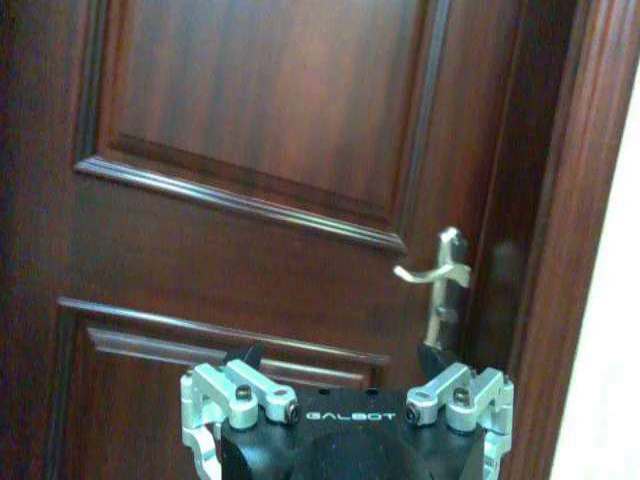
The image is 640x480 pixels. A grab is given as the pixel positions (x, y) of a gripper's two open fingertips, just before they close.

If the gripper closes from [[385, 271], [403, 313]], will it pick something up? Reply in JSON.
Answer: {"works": false, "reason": "finger_hits_object"}

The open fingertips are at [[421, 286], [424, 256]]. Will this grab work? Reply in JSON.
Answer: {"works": true}

